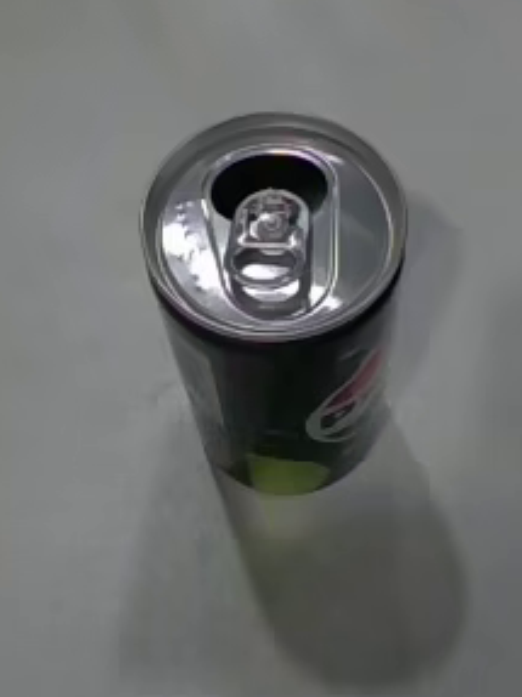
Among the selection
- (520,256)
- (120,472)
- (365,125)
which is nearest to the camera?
(120,472)

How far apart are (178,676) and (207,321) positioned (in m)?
0.11

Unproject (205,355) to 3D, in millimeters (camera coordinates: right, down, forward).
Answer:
(-11, 1, 190)

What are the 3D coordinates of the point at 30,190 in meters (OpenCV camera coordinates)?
(-0.078, -0.053, 0.315)

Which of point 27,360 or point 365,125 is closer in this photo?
point 27,360

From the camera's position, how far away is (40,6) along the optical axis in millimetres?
351

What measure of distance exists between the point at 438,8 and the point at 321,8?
0.04m

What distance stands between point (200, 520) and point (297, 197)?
4.20 inches

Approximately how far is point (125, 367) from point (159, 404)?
0.052 ft

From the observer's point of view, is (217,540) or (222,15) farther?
(222,15)

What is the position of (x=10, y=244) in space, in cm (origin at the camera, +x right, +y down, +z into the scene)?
(-8.1, -3.4, 30.7)

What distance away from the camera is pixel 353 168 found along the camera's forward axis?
190mm

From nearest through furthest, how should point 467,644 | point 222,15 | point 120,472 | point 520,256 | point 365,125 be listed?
point 467,644 < point 120,472 < point 520,256 < point 365,125 < point 222,15

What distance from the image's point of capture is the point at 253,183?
0.642 feet

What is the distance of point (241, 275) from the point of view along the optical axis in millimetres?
182

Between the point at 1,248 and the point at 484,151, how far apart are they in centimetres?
16.1

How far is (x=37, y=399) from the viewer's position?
11.14 inches

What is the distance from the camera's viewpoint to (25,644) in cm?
25.5

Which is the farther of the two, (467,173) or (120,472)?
(467,173)

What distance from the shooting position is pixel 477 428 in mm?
271

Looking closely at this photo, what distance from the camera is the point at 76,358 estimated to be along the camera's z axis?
0.29 m

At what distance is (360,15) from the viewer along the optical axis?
0.34 m

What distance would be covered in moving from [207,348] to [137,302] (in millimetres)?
115
